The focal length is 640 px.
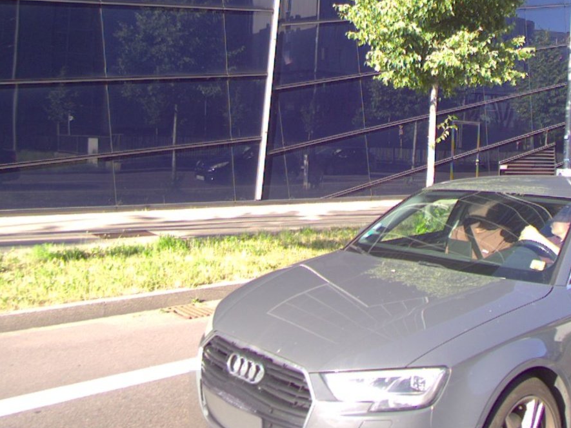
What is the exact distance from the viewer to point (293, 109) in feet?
47.7

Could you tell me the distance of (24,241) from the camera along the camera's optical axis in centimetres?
867

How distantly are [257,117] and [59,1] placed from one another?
186 inches

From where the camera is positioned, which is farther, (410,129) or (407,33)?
(410,129)

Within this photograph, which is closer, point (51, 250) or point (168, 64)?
point (51, 250)

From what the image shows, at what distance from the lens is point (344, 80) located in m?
15.5

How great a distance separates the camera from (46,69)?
10.9 meters

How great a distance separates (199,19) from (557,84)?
14.6m

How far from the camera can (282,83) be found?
1424 cm

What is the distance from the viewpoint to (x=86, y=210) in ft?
38.3

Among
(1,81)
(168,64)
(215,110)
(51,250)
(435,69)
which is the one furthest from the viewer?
(215,110)

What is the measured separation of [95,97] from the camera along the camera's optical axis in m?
11.6

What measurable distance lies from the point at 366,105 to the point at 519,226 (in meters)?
12.0

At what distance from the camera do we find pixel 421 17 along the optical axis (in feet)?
36.7

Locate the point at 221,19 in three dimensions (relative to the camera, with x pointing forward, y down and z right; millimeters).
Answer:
(13029, -3902, -1331)

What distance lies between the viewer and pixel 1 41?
10439mm

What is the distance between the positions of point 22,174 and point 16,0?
2809mm

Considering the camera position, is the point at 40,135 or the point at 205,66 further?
the point at 205,66

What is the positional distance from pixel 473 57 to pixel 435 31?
0.99 m

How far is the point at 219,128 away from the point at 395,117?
5.54m

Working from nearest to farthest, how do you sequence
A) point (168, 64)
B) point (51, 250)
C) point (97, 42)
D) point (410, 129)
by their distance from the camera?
point (51, 250) < point (97, 42) < point (168, 64) < point (410, 129)

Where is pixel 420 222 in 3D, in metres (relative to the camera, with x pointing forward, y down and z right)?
(3.91, 0.04, 0.82)

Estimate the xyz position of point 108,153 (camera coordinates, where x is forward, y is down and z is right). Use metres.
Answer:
(11.77, -1.08, -3.26)
